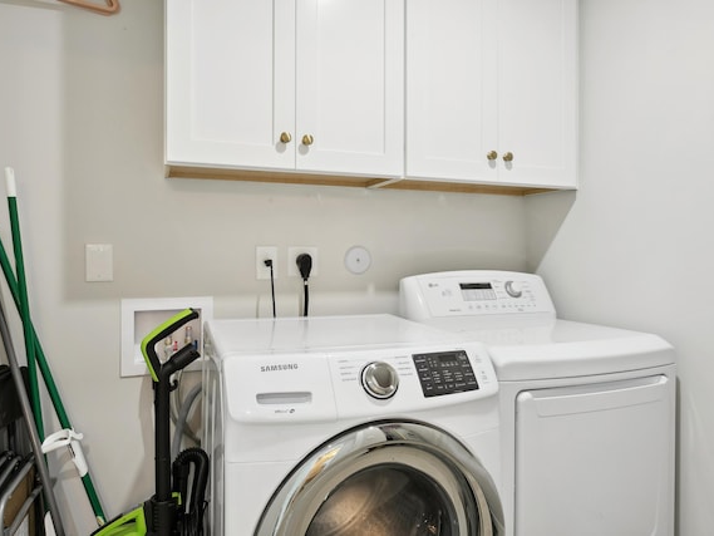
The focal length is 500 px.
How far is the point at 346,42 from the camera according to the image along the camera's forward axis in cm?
151

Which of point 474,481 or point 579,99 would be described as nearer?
point 474,481

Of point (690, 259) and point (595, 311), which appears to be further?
point (595, 311)

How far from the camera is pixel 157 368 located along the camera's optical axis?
4.25 feet

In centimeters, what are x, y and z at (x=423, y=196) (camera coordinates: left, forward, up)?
(-27, 201, 29)

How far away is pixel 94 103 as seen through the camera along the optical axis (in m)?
1.60

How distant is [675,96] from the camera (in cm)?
150

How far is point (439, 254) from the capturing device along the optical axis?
203 centimetres

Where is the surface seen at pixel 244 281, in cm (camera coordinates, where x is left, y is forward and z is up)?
(40, 176, -5)

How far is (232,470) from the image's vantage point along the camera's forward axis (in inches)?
38.2

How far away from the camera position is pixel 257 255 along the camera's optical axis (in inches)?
69.8

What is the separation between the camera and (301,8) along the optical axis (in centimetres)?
145

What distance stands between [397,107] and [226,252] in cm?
76

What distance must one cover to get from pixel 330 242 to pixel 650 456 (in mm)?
1211

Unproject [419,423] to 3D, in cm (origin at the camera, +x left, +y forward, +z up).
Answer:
(-14, 109, -34)

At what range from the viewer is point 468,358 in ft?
3.92

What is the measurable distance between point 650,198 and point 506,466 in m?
0.98

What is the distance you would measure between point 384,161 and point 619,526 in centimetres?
123

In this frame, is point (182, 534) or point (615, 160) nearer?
point (182, 534)

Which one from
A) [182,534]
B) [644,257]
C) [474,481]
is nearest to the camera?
[474,481]

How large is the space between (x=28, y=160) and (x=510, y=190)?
1717mm

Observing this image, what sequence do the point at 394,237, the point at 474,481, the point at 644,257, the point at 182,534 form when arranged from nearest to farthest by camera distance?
the point at 474,481 < the point at 182,534 < the point at 644,257 < the point at 394,237

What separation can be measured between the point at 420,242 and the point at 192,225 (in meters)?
0.87
